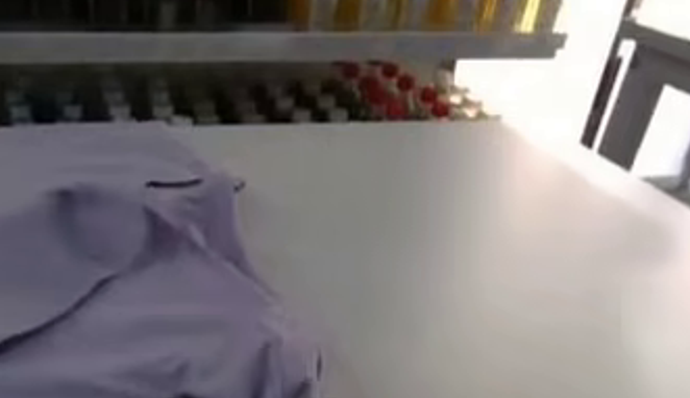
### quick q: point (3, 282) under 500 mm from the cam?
yep

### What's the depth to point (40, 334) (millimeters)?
Estimated at 233 mm.

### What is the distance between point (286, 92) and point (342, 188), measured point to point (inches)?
Roughly 33.8 in.

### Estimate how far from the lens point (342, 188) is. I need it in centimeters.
It's 39.0 cm away.

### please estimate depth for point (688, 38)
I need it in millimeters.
Its depth is about 933 mm.

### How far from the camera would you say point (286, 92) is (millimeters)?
Looks like 1224 mm.

